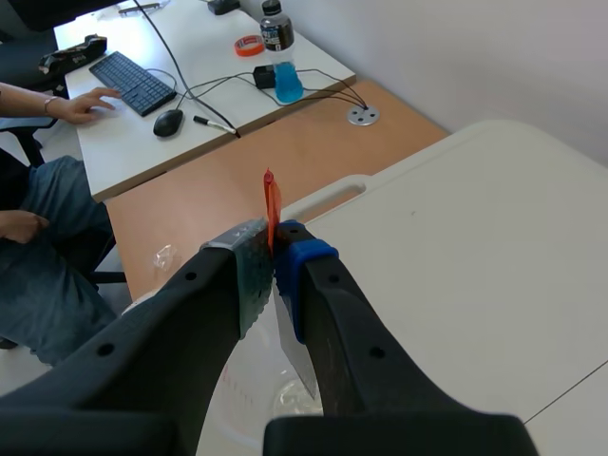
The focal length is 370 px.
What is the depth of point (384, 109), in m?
0.859
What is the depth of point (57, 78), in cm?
120.3
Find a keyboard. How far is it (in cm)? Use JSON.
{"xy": [144, 92], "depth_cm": 101.7}
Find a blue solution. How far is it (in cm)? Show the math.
Position in the image: (290, 90)
Edge pixels: (288, 62), (289, 102)
Span in pixels = √((289 - 288)² + (102 - 62)²) = 40 px
True span ≈ 9.3 cm
Distance = focal length · true span / span in pixels = 370 · 9.3 / 40 = 86.0 cm
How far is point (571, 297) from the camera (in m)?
0.320
